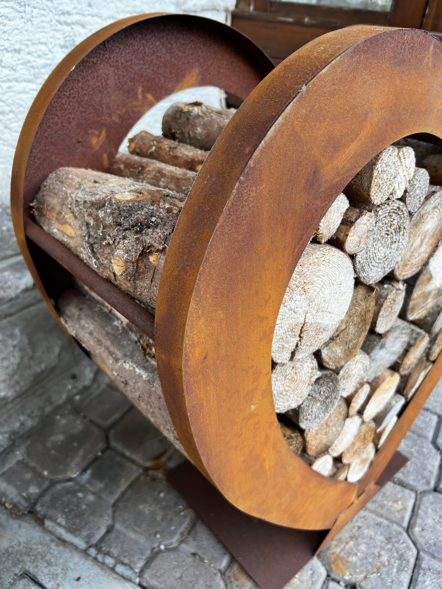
Give an estimate of the distance between the pine log at (118,355) and the gray paving stone at (145,522).
about 28.8cm
Farther one, the gray paving stone at (145,522) or the pine log at (118,355)?
the gray paving stone
Tell me the distance from the viewpoint to the spot at pixel (291,153).
about 42.0cm
Need depth of the spot at pixel (113,248) from the camera.
about 55.3cm
Using depth, how far is the spot at pixel (253,331) from the spot at pixel (226,187)?
about 12.5cm
i need the depth for the spot at pixel (253,331)
about 45.7cm
Work out how far the spot at pixel (226,187) is from the camera's viewpoint.
about 40.9cm
what's the real distance the spot at pixel (291,153) to the spot at pixel (113,248)
about 22.3cm
